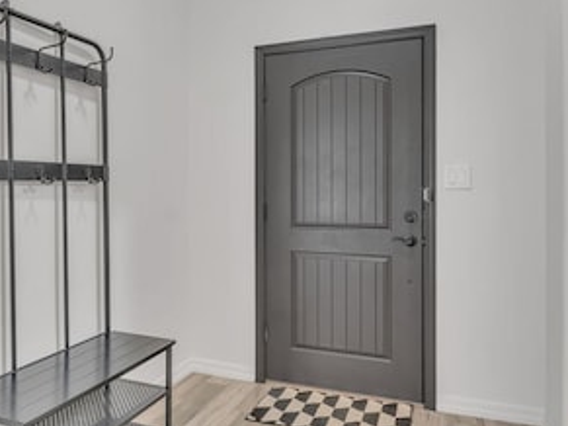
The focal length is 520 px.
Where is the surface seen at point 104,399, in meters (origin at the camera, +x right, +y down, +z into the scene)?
(-0.79, 0.81, 2.22)

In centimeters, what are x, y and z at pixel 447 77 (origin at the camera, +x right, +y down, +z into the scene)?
(86, -73, 289)

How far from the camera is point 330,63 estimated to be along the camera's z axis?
10.1ft

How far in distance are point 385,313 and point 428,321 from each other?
0.74 ft

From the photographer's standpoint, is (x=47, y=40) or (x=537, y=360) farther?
(x=537, y=360)

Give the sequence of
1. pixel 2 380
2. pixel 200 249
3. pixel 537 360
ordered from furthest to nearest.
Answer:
pixel 200 249 > pixel 537 360 > pixel 2 380

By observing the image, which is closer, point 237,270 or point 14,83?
point 14,83

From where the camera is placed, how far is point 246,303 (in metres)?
3.28

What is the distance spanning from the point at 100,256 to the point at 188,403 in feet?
3.34

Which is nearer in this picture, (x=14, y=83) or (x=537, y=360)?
(x=14, y=83)

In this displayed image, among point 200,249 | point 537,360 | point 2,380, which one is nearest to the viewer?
point 2,380

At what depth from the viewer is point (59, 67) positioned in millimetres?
2119

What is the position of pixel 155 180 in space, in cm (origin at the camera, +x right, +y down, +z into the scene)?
(-76, -19, 297)

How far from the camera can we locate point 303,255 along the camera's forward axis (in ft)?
10.4

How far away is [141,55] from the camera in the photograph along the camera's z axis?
9.25 ft

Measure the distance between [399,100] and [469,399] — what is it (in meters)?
1.64

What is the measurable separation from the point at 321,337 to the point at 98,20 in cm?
214

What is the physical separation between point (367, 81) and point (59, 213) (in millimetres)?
1831

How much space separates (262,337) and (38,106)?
1918 millimetres

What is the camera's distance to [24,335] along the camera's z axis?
6.46ft

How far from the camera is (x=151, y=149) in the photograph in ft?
9.62

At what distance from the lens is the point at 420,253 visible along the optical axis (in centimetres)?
296

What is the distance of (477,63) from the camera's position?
285cm
